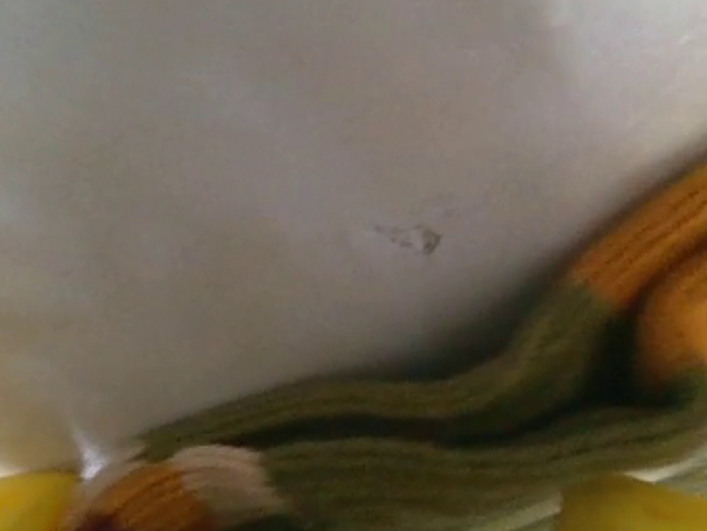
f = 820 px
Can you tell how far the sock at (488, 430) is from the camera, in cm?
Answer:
9.3 cm
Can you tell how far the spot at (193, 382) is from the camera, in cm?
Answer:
8.5 cm
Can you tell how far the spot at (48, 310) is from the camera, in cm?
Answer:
7.2 cm
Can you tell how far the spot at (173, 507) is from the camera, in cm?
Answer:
8.7 cm
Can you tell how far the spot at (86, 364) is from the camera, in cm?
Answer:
7.8 cm
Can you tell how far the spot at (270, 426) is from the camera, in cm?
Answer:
9.0 cm
